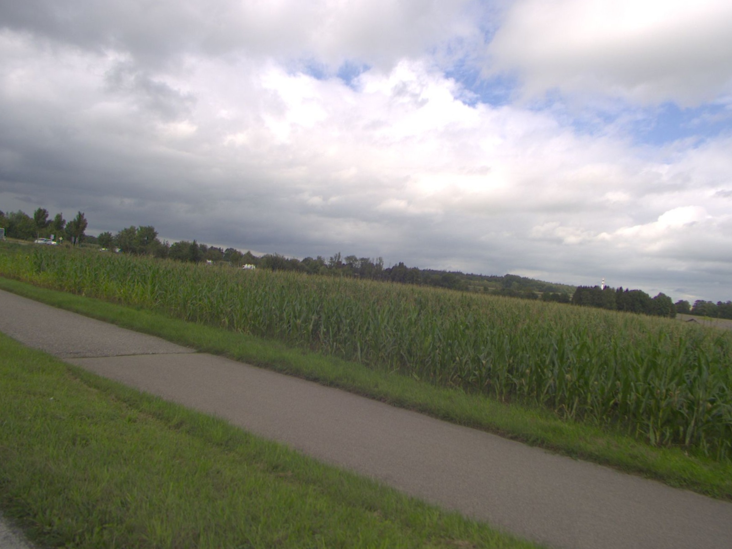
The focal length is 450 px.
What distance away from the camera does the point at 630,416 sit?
8.54 m

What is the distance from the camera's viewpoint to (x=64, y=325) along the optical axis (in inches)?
420

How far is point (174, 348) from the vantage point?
9.76m

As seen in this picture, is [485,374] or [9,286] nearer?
[485,374]

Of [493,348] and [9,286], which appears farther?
[9,286]

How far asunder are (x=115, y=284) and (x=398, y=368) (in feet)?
37.2

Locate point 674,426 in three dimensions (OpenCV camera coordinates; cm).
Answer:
(506, 241, 737)

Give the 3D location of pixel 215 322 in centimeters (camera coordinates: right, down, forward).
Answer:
(-451, 140, 1348)

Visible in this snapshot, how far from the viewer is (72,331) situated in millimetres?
10113

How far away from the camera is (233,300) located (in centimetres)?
1462

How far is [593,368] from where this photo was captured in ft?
24.7

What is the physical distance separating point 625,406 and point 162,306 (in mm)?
13413

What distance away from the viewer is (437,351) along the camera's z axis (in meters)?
9.14

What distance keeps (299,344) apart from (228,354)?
5.87 feet

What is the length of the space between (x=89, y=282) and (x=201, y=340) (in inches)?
335

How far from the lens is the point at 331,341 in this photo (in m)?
12.2

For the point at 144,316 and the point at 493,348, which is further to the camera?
the point at 144,316

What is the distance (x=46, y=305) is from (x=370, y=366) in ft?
35.7

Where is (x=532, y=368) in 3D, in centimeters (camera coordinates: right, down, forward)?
(301, 162, 812)

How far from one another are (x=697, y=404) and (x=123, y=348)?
10.7m

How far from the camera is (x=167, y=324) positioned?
1158 centimetres

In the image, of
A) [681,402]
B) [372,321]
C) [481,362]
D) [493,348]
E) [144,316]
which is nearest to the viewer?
[681,402]

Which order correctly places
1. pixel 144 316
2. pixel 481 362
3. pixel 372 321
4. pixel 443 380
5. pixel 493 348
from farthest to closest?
pixel 144 316 → pixel 372 321 → pixel 493 348 → pixel 443 380 → pixel 481 362
